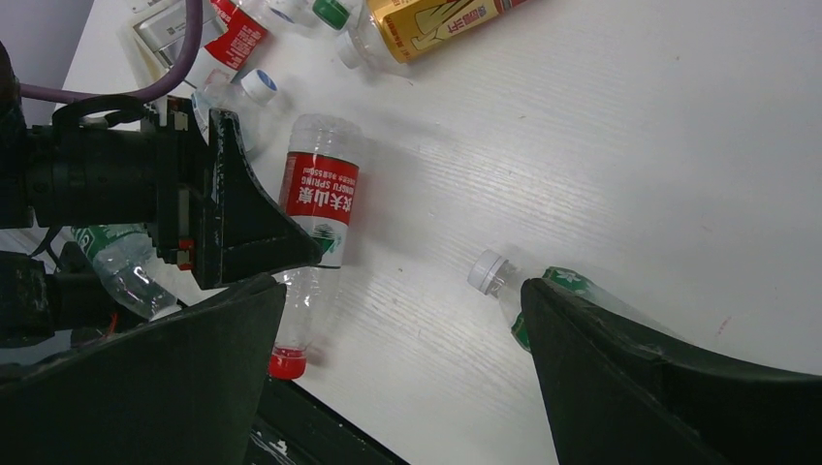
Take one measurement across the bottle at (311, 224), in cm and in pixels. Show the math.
True size ≈ 22.4 cm
Edges: (284, 378), (331, 117)
Size in pixels = √((331 − 284)² + (378 − 117)²) = 265 px
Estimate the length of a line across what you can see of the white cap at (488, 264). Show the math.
True size ≈ 2.8 cm
Edges: (476, 287), (495, 253)
Size in pixels = √((495 − 476)² + (287 − 253)²) = 39 px
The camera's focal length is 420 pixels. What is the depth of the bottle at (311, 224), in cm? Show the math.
Depth = focal length × true size ÷ size in pixels = 420 × 22.4 ÷ 265 = 35.5 cm
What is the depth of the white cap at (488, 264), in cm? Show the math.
Depth = focal length × true size ÷ size in pixels = 420 × 2.8 ÷ 39 = 30.2 cm
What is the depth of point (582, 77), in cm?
32.7
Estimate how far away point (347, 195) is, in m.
0.363
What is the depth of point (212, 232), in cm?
23.3
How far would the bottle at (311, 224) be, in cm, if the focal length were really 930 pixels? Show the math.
Depth = focal length × true size ÷ size in pixels = 930 × 22.4 ÷ 265 = 78.6 cm
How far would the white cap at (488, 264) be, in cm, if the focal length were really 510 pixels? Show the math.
Depth = focal length × true size ÷ size in pixels = 510 × 2.8 ÷ 39 = 36.6 cm
